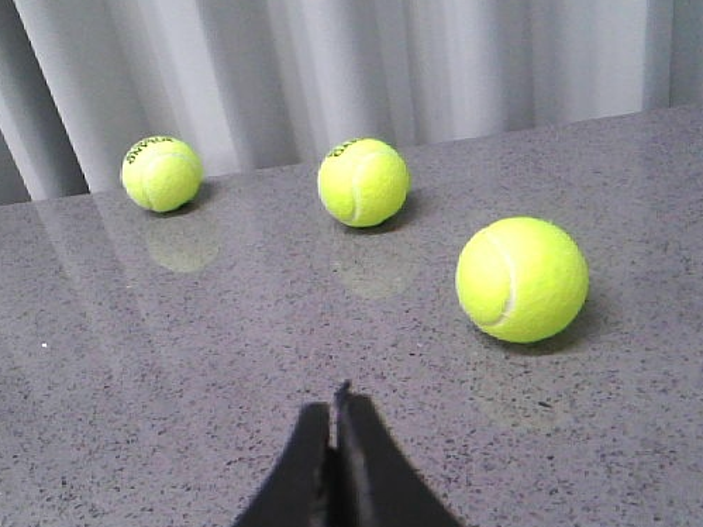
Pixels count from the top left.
Query: From this vantage point, how far off is the spot at (202, 476)? Answer in cm. Roughly is fine.
Result: Looks like 34 centimetres.
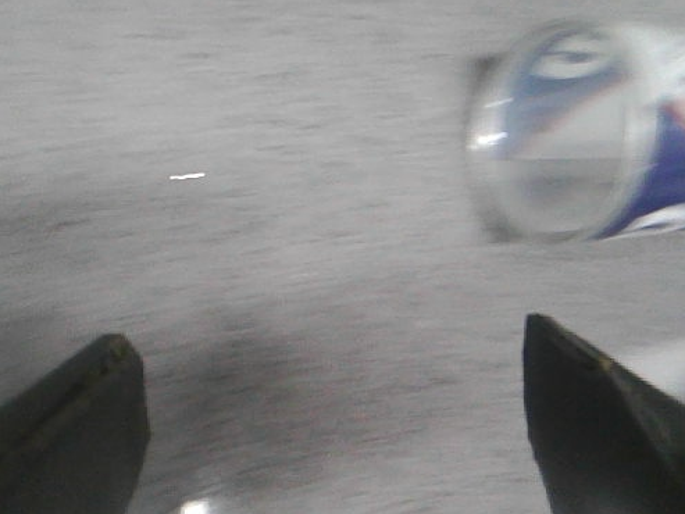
Query: From this vantage point, how far off is the spot at (307, 96)? Answer in cm. Roughly is fine.
Result: Looks like 23 centimetres.
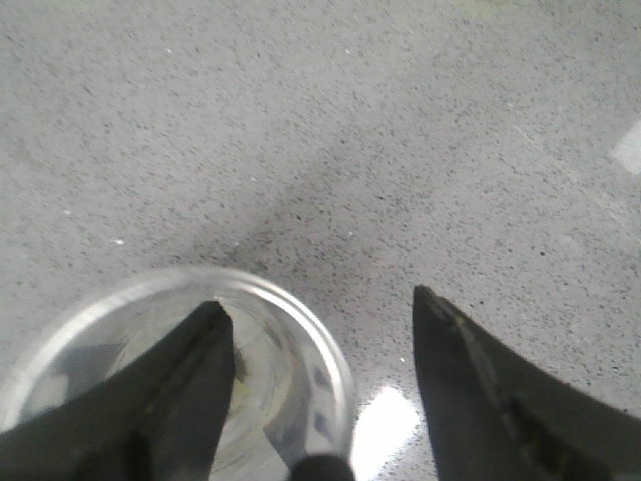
Query: From this vantage point, how far off is the spot at (526, 202)? Answer in cm. Roughly is fine.
Result: Looks like 35 centimetres.
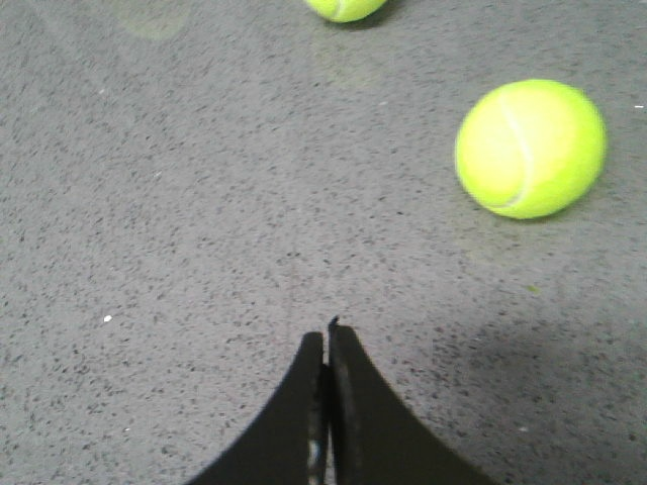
Query: From this vantage point, how far off is the spot at (643, 210)? Answer in cm. Roughly is fine.
Result: Looks like 26 centimetres.
